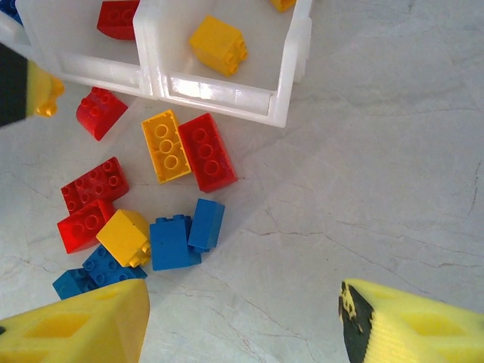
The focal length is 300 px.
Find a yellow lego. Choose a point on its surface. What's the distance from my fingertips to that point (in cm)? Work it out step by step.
Where the fingertips would meet: pixel (243, 294), depth ≈ 9.3 cm
Yellow lego: pixel (217, 43), depth ≈ 26.1 cm
Ahead = object depth - fingertip depth = 26.1 - 9.3 = 16.8 cm
Right of the fingertips ≈ -2.0 cm
Down from the fingertips ≈ -15.8 cm
Distance = sqrt(ahead^2 + right^2 + down^2) = sqrt(16.8^2 + (-2.0)^2 + (-15.8)^2) = 23.1 cm
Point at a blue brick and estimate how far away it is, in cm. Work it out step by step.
Position in the image: (172, 252)
Edge pixels: (171, 218), (177, 268)
Apparent size = sqrt((177 - 171)^2 + (268 - 218)^2) = 50 px
Real size ≈ 4.0 cm
Depth = focal length * real size / apparent size = 300 * 4.0 / 50 = 24.0 cm
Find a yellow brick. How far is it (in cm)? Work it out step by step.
Position in the image: (125, 234)
Edge pixels: (113, 255), (146, 221)
Apparent size = sqrt((146 - 113)^2 + (255 - 221)^2) = 47 px
Real size ≈ 4.0 cm
Depth = focal length * real size / apparent size = 300 * 4.0 / 47 = 25.5 cm
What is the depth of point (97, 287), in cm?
26.4
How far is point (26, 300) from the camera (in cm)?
29.4
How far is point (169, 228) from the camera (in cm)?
24.4
